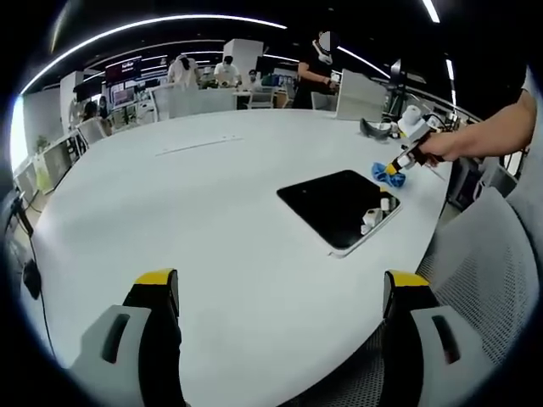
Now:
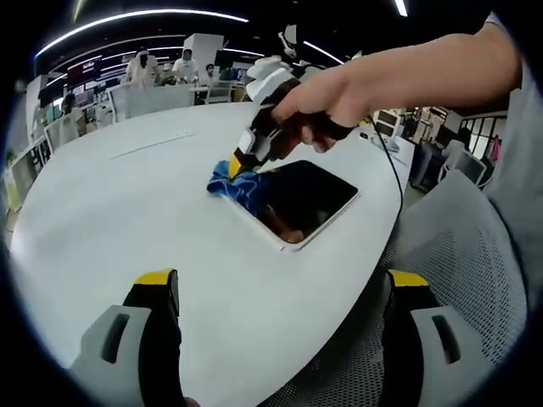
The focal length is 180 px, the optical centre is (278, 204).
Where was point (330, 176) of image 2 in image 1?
[374, 187]
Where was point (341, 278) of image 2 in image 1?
[381, 285]
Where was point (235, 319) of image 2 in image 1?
[279, 316]
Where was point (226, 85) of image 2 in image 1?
[269, 90]
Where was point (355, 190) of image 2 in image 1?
[398, 202]
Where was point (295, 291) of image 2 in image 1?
[338, 294]
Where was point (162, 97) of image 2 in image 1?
[205, 100]
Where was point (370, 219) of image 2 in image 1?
[410, 231]
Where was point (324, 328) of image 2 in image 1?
[360, 331]
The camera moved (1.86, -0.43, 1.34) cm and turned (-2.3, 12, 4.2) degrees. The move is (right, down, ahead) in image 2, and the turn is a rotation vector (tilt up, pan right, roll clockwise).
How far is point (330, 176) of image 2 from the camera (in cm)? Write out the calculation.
Same point in image 1: (374, 187)
Lens distortion: too large to triangulate
Estimated depth: about 40.1 cm
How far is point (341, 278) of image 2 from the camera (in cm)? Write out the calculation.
Same point in image 1: (381, 285)
Lens distortion: too large to triangulate
Estimated depth: about 20.8 cm
